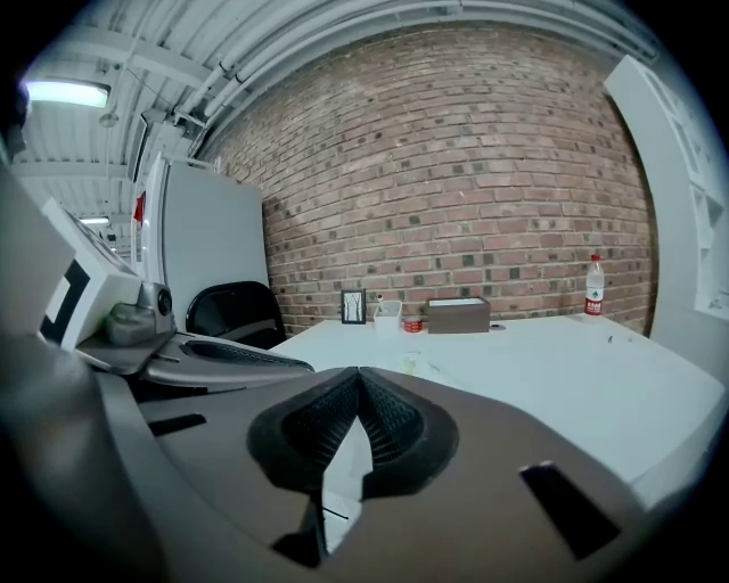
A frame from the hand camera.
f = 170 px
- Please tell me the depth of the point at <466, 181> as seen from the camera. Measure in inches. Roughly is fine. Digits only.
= 21
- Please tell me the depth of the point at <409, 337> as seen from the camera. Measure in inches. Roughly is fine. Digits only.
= 21
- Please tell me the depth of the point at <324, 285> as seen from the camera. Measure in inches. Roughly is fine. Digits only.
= 32
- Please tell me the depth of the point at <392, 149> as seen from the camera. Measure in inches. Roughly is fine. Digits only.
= 24
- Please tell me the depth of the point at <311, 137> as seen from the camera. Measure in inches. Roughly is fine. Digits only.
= 28
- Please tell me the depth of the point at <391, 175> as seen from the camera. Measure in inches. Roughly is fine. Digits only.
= 24
